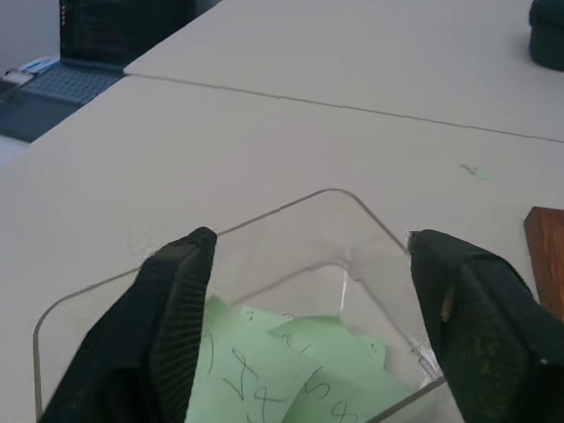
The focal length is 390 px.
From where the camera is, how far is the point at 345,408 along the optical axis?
0.166 meters

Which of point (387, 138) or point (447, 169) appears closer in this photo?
point (447, 169)

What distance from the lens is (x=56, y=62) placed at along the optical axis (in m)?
0.935

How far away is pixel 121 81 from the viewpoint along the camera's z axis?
0.445 meters

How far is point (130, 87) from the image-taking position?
432 mm

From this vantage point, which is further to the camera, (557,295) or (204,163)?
(204,163)

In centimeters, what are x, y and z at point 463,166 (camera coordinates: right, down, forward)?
(13.5, -3.3, 28.7)

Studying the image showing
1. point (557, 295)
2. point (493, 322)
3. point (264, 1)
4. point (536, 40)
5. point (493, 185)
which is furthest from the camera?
point (264, 1)

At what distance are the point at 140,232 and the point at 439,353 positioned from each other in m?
0.222

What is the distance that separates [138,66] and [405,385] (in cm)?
45.9

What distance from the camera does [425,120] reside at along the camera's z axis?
336mm

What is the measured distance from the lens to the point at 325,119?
349mm

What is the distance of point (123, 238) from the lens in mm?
258

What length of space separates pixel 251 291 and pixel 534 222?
0.563 feet

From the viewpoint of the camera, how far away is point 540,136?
30.8cm

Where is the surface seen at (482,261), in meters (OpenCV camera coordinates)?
(0.038, 0.010, 0.073)

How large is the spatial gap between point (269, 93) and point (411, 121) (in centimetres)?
14.4
